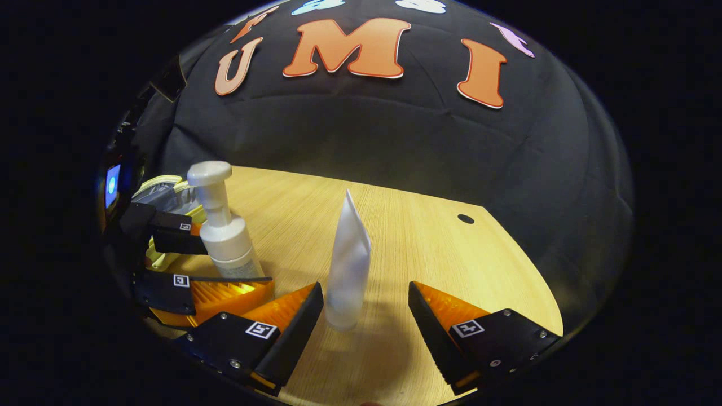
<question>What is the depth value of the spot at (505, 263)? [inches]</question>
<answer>11.9</answer>
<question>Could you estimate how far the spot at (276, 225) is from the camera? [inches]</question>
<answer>13.8</answer>
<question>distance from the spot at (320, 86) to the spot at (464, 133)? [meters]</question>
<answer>0.452</answer>
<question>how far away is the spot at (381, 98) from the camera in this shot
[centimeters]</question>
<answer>41.4</answer>
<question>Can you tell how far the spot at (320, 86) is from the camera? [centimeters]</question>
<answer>41.0</answer>
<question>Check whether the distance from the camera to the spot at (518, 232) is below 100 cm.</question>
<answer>Yep</answer>
